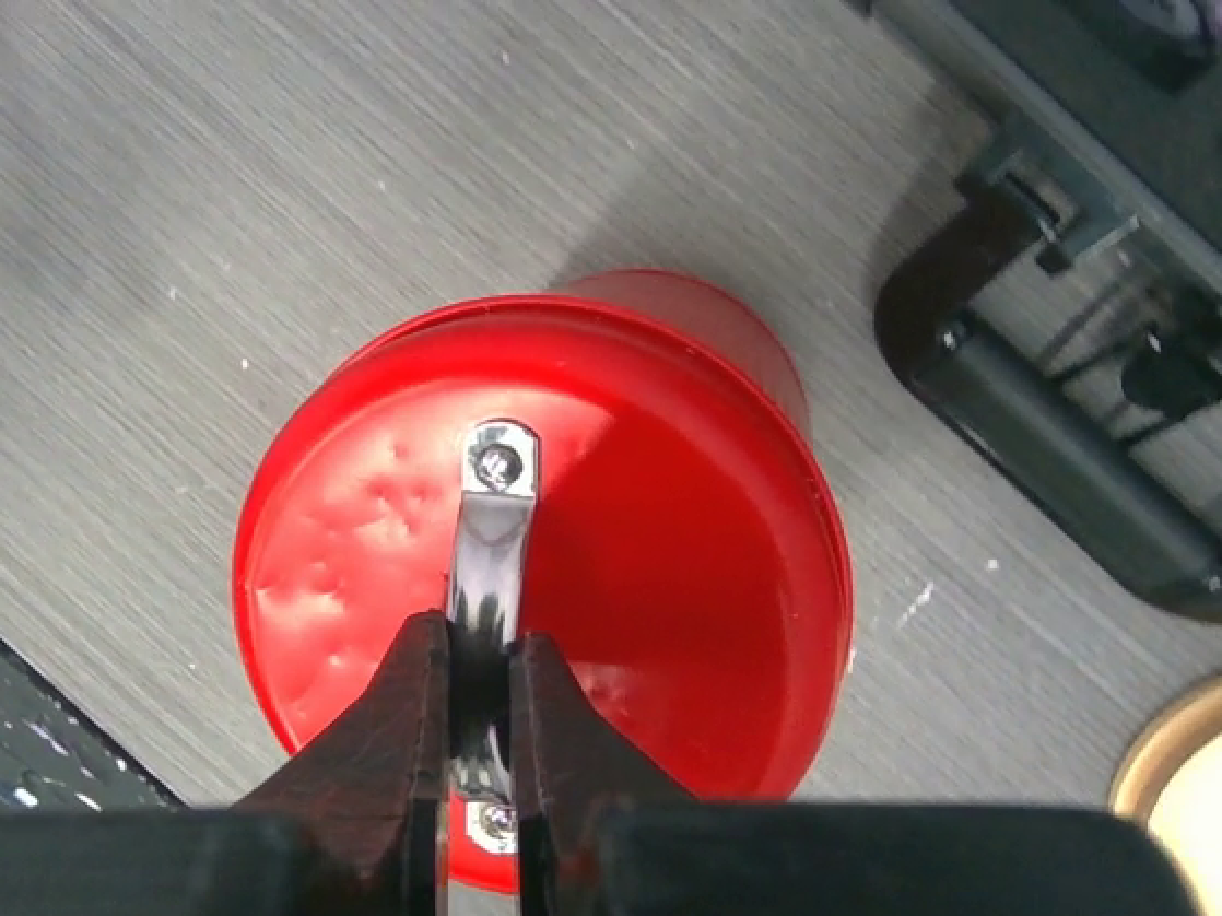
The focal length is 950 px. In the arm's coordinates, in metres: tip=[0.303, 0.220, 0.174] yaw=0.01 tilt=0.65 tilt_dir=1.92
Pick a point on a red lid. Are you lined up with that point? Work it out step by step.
Red lid: pixel (687, 580)
Where the gripper would land, going straight down: (620, 459)
Error right in the picture ≈ 0.031 m
Error up in the picture ≈ 0.014 m, ignoring height (the point only appears below the landing spot because of the viewpoint)
Picture right, in the arm's axes = (cos(yaw), sin(yaw)) = (cos(0.01), sin(0.01)) = (1.000, 0.010)
Picture up, in the arm's axes = (-sin(yaw), cos(yaw)) = (-0.010, 1.000)
Move = error right × picture right + error up × picture up = 0.031 × (1.000, 0.010) + 0.014 × (-0.010, 1.000) = (0.031, 0.014) m
Target = tip + move = (0.303, 0.220) + (0.031, 0.014) = (0.334, 0.234) m
Distance to move = √(0.031² + 0.014²) = 0.034 m
Lined up (within 0.02 m)? 0.034 ≥ 0.02, so no
